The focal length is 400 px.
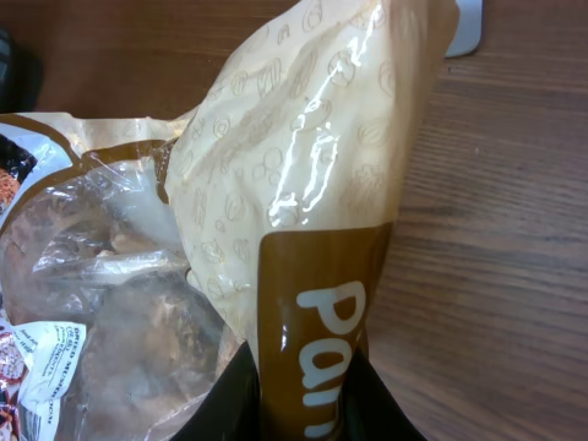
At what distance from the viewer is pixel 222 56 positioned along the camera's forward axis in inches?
15.56

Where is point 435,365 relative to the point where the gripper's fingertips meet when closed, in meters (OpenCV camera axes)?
(0.093, 0.064, 0.172)

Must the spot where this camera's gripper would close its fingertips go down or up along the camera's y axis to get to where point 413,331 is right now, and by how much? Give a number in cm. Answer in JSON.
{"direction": "down", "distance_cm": 4.3}

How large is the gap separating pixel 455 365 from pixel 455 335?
0.020 metres

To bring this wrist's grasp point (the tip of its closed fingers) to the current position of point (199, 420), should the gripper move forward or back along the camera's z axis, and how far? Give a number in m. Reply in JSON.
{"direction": "back", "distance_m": 0.034}

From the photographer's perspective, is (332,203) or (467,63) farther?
(467,63)

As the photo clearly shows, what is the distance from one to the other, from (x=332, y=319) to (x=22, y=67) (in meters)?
0.607

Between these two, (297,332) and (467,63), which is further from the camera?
(467,63)

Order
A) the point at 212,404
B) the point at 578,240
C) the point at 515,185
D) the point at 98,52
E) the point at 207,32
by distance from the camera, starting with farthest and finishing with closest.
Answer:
1. the point at 98,52
2. the point at 207,32
3. the point at 515,185
4. the point at 578,240
5. the point at 212,404

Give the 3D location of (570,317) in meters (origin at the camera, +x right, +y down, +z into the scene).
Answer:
(0.171, 0.060, 0.239)

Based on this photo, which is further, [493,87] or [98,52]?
[98,52]

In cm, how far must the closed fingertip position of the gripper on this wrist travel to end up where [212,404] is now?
3.4

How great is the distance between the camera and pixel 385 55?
0.067 m

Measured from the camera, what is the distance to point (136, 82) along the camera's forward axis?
441 mm

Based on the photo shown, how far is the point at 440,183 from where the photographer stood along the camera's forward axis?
0.286 m

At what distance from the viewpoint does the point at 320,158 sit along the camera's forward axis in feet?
0.223

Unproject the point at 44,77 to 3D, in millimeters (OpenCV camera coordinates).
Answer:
(-318, -183, 514)

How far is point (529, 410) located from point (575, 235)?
4.47 inches

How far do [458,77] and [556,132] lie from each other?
80 mm

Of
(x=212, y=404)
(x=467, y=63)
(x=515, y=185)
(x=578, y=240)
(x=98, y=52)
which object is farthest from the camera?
(x=98, y=52)

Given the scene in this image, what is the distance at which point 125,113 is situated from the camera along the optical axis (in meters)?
0.438

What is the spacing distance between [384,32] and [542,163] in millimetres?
246

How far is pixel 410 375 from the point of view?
10.72 inches

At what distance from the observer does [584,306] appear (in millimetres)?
237

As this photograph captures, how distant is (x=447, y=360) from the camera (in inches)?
10.40

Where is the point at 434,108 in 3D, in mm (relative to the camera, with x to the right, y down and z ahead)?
(107, -85, 298)
